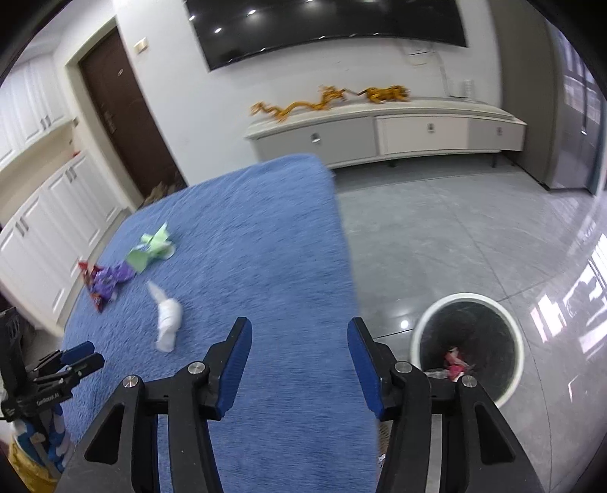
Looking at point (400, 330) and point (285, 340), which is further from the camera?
point (400, 330)

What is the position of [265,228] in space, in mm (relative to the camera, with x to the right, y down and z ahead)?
(-46, -49, 317)

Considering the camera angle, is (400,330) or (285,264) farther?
(400,330)

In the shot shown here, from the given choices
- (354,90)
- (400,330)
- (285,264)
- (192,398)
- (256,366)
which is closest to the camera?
(192,398)

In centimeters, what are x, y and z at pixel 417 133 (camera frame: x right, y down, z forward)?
(62.4, -69.3, 98.1)

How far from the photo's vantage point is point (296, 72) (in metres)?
0.97

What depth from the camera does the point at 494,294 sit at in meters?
0.60

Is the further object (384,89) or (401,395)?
(384,89)

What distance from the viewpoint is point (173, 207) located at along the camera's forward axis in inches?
18.52

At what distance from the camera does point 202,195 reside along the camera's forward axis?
45.6 cm

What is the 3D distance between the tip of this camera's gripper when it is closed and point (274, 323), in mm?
92

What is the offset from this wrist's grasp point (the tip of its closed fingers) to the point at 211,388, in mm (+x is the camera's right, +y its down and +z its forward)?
(-31, 6, -61)

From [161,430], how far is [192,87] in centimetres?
153.5

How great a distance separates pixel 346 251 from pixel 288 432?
0.635 feet

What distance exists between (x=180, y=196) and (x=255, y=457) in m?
0.54

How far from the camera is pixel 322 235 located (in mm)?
279

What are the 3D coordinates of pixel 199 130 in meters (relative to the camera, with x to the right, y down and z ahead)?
(-0.625, -0.840, 1.191)

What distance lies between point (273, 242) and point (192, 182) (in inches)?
58.68

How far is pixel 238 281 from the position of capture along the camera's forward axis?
0.868 ft

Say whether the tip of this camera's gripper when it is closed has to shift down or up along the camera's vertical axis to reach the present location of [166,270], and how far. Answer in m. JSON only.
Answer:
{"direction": "up", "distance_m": 0.026}

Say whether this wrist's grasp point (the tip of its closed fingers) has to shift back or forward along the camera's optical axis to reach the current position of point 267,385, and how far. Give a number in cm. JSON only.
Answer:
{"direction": "forward", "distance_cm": 4.7}

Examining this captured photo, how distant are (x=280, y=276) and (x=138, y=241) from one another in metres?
0.38

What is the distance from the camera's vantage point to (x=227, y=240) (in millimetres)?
324

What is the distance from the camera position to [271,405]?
0.16 m

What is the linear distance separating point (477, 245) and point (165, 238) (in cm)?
103.2

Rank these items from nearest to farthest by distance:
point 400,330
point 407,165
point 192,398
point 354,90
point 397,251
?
point 192,398
point 400,330
point 397,251
point 354,90
point 407,165

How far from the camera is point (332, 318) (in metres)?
0.20
